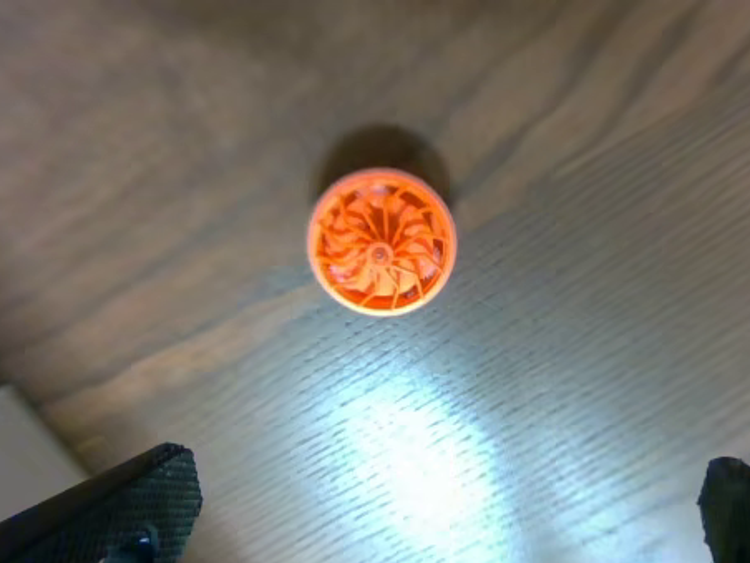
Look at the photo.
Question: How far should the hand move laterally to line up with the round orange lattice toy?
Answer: left: 22 mm

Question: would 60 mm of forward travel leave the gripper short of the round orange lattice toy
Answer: yes

